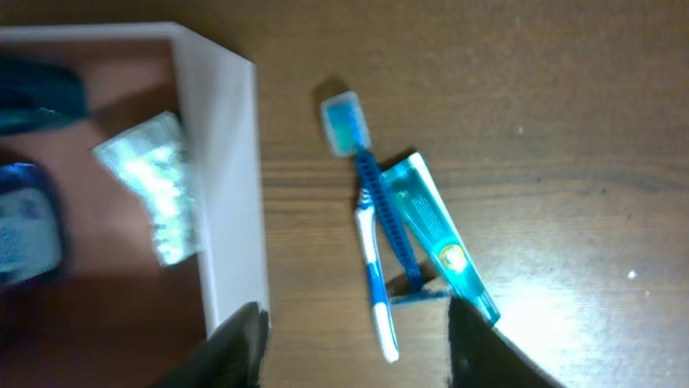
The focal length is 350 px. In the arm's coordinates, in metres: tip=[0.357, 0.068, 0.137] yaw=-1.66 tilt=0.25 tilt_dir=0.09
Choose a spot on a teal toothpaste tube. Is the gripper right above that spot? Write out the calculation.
Teal toothpaste tube: pixel (407, 178)
Where the gripper would land: (352, 203)
Error right in the picture ≈ 0.035 m
Error up in the picture ≈ 0.019 m
Picture right, in the arm's axes = (cos(yaw), sin(yaw)) = (cos(-1.66), sin(-1.66)) = (-0.089, -0.996)
Picture up, in the arm's axes = (-sin(yaw), cos(yaw)) = (0.996, -0.089)
Move = error right · picture right + error up · picture up = 0.035 · (-0.089, -0.996) + 0.019 · (0.996, -0.089) = (0.016, -0.037) m
Target = tip + move = (0.357, 0.068) + (0.016, -0.037) = (0.373, 0.031) m
Length of the move = √(0.016² + (-0.037)²) = 0.040 m
Lined up (within 0.02 m)? 0.040 ≥ 0.02, so no
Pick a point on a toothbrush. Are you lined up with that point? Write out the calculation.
Toothbrush: pixel (364, 211)
Where the gripper would land: (352, 203)
Error right in the picture ≈ 0.008 m
Error up in the picture ≈ -0.004 m
Picture right, in the arm's axes = (cos(yaw), sin(yaw)) = (cos(-1.66), sin(-1.66)) = (-0.089, -0.996)
Picture up, in the arm's axes = (-sin(yaw), cos(yaw)) = (0.996, -0.089)
Move = error right · picture right + error up · picture up = 0.008 · (-0.089, -0.996) + (-0.004) · (0.996, -0.089) = (-0.005, -0.008) m
Target = tip + move = (0.357, 0.068) + (-0.005, -0.008) = (0.352, 0.060) m
Length of the move = √((-0.005)² + (-0.008)²) = 0.009 m
Lined up (within 0.02 m)? 0.009 < 0.02, so yes
